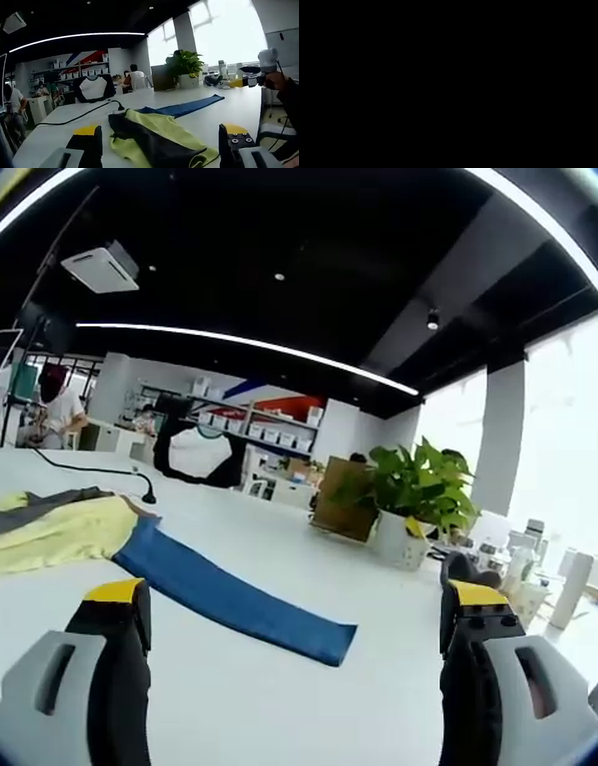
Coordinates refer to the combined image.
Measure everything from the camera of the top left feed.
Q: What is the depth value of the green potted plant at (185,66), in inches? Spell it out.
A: Thirty-eight inches
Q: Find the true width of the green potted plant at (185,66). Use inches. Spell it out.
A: Twelve inches
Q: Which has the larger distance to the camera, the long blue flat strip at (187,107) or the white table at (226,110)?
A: The long blue flat strip
